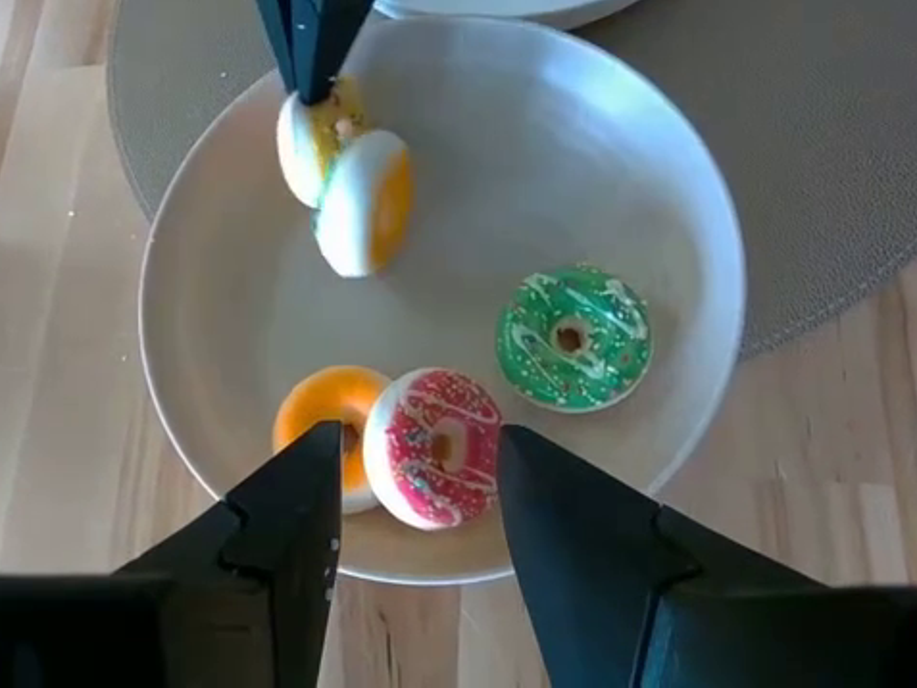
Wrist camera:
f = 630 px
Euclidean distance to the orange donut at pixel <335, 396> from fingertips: 3.8 inches
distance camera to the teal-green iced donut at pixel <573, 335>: 7.9 inches
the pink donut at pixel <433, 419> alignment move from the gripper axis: right 0.3 inches / down 1.0 inches
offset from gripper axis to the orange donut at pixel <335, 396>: left 0.9 inches / down 1.1 inches
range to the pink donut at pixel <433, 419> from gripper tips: 2.9 inches
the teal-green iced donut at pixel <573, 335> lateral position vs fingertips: right 2.1 inches
